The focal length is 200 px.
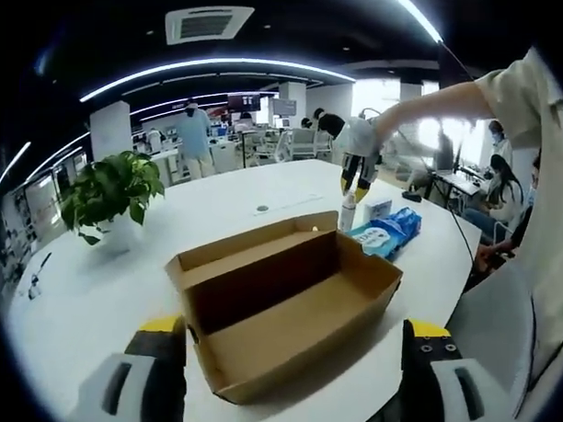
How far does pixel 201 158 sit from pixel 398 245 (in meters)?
2.680

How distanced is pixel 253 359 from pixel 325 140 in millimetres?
3678

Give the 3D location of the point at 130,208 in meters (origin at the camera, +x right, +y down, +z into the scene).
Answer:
(-0.377, -0.018, 0.375)

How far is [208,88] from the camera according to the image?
501.5 cm

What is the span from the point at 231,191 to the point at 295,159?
8.963 feet

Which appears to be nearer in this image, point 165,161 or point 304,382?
point 304,382

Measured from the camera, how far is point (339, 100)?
4.883 m

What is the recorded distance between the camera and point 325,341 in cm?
17.0

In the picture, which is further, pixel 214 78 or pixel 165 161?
pixel 214 78

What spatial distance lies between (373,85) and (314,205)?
17.030ft

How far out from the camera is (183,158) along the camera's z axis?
105.97 inches

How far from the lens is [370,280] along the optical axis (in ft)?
0.982

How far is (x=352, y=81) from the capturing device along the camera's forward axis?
169.99 inches

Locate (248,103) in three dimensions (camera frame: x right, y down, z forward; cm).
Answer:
(-58.5, -186.2, 294.8)

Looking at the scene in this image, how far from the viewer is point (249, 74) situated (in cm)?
428.2

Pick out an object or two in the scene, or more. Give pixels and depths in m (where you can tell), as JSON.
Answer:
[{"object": "potted plant", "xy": [108, 198]}, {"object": "blue wipes pack", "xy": [390, 232], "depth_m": 0.431}, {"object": "brown cardboard shoe box", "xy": [286, 308], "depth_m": 0.297}]

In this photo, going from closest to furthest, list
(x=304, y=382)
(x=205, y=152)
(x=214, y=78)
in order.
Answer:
1. (x=304, y=382)
2. (x=205, y=152)
3. (x=214, y=78)

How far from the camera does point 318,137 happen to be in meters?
3.377
